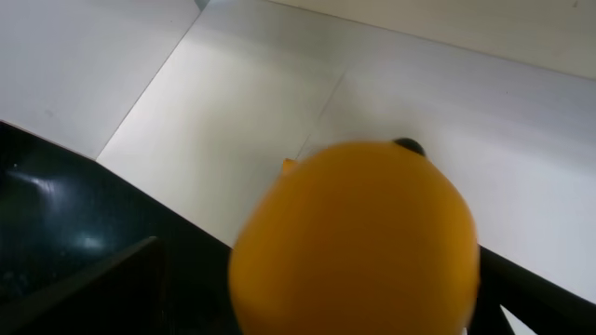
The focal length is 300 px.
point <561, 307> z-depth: 6.1 centimetres
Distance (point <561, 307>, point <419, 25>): 20.2 centimetres
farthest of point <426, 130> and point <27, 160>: point <27, 160>
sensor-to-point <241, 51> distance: 25.6 centimetres
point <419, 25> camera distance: 21.2 centimetres
